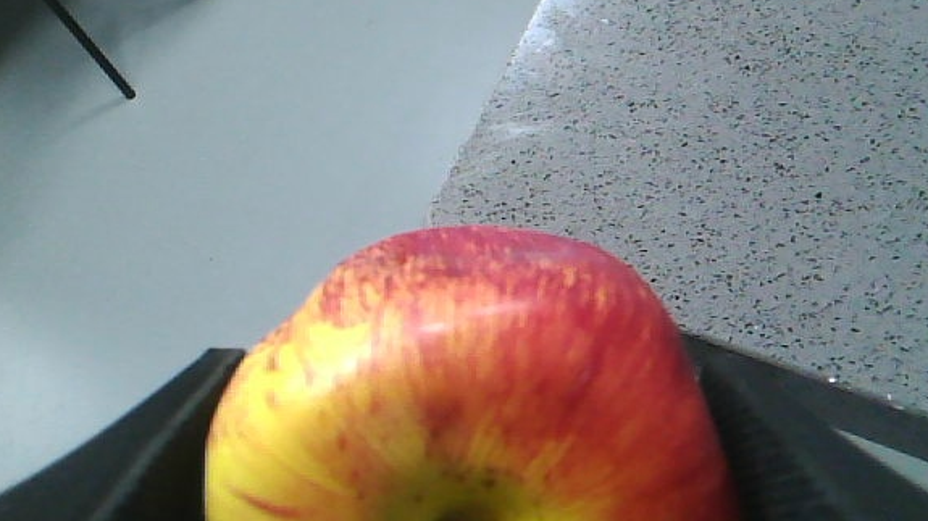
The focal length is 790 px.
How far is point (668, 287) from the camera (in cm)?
30.4
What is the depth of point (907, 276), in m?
0.299
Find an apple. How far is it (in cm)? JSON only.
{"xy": [472, 437], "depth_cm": 8.7}
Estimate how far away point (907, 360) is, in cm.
28.3
